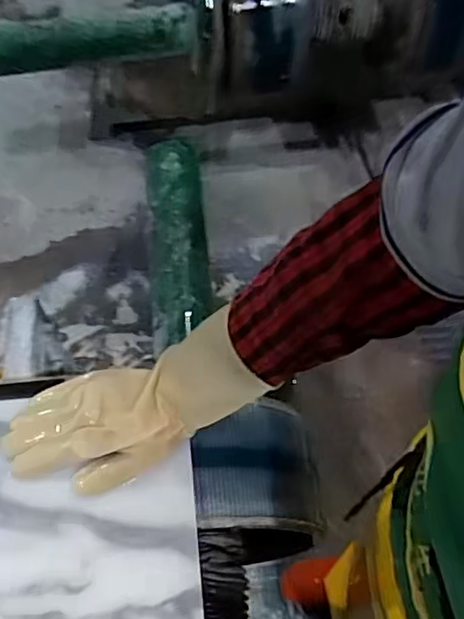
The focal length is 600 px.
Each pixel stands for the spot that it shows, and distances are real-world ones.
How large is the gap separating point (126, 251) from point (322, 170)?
0.66 m

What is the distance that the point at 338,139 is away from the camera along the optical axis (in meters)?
1.89

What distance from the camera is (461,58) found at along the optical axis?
1233mm

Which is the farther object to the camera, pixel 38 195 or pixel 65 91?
pixel 65 91

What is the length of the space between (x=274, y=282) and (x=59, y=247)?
133.6 cm

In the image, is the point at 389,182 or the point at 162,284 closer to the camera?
the point at 389,182

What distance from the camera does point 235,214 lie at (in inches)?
70.01

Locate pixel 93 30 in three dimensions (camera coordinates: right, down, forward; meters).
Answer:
(-0.253, -0.504, 1.096)

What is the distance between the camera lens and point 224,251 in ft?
5.52

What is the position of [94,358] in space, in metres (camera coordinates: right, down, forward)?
(-0.346, 0.122, 1.468)

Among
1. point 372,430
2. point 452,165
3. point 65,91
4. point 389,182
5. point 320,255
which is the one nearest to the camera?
point 452,165

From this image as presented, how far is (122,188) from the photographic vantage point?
1.78 m

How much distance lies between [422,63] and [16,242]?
3.570 feet

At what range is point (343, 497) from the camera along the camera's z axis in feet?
4.28

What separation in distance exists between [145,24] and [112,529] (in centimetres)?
93.9

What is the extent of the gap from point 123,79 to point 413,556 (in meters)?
1.48

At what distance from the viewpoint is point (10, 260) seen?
1.62 meters

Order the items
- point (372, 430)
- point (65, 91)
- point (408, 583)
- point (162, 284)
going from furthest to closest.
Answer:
point (65, 91), point (372, 430), point (162, 284), point (408, 583)

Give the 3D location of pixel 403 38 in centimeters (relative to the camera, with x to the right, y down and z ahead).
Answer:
(31.5, -50.2, 118.1)

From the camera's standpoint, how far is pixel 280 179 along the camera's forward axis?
183.8 cm

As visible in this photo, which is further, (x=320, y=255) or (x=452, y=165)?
(x=320, y=255)

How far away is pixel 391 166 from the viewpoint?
0.35 metres

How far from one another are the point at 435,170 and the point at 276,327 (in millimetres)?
155
